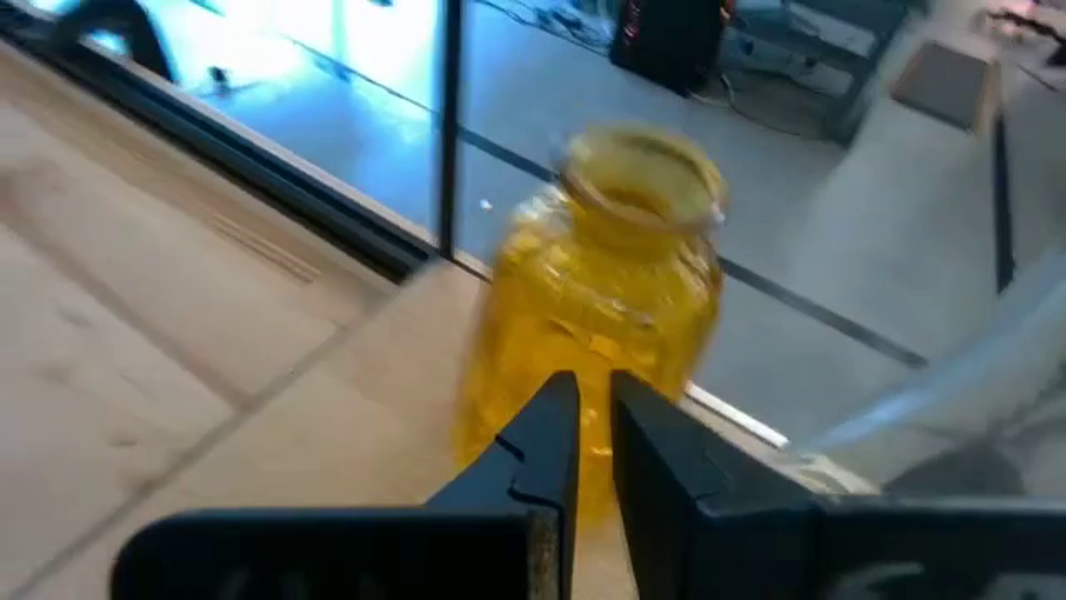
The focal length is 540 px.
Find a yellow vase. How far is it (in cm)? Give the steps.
Location: (602, 292)
Endpoints: (492, 273), (696, 360)
Span in the image = √((696 - 492)² + (360 - 273)²) = 222 px
True span ≈ 5.4 cm
Depth = focal length × true span / span in the image = 540 × 5.4 / 222 = 13.1 cm
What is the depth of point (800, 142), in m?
2.453
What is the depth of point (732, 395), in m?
1.367
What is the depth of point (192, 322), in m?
0.248
